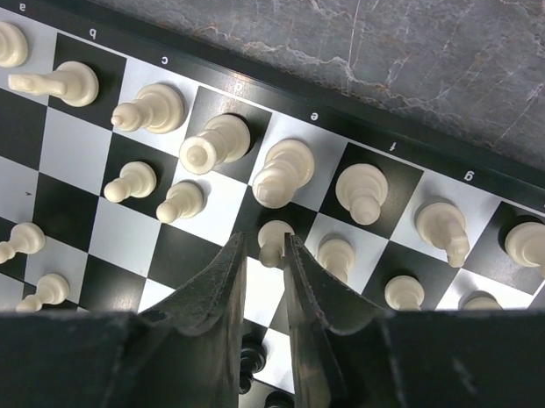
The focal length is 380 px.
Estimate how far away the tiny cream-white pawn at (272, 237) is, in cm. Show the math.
True span ≈ 2.0 cm
Edge pixels: (262, 264), (280, 221)
Apparent span = √((280 − 262)² + (264 − 221)²) = 47 px
Distance from the camera = focal length × true span / apparent span = 380 × 2.0 / 47 = 16.2 cm
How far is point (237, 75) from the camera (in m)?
0.147
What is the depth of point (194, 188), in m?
0.161
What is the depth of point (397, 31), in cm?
14.8
